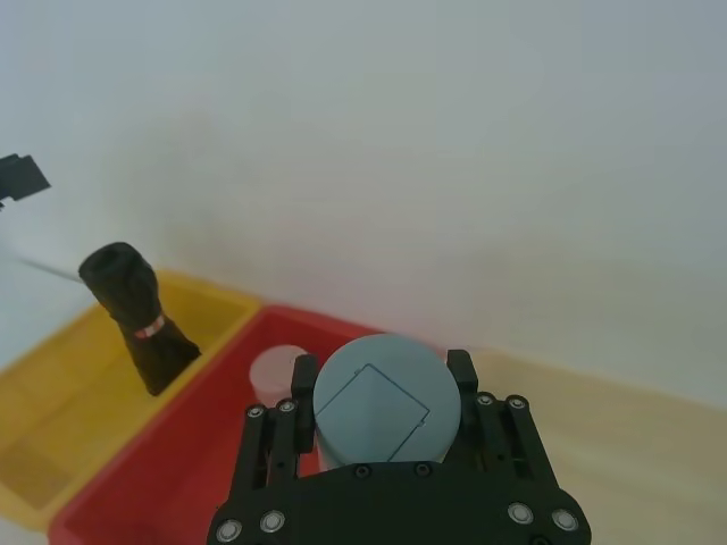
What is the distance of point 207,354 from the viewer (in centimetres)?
39.5

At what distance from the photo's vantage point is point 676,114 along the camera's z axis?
0.220 m

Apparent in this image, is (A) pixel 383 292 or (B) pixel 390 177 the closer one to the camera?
(B) pixel 390 177

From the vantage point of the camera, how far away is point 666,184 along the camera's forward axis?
0.240 metres

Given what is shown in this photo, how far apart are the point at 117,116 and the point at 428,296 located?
1.078 feet

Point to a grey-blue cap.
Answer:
(386,397)

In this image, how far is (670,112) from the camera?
0.220 m

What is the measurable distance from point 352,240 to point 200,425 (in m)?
0.204

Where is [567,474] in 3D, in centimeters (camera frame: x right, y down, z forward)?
(15.8, 15.8, 34.6)

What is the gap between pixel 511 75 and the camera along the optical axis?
24.4 centimetres

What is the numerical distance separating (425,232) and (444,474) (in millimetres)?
238

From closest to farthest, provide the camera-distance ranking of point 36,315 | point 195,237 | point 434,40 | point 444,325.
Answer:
point 434,40
point 444,325
point 195,237
point 36,315

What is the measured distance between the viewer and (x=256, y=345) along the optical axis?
42.5cm

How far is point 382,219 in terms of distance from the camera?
13.51 inches

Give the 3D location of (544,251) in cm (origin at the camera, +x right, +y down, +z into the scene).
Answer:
(12.0, -1.4, 29.7)

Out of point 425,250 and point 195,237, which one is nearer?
point 425,250

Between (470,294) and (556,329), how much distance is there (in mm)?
67

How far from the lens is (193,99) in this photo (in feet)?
1.175
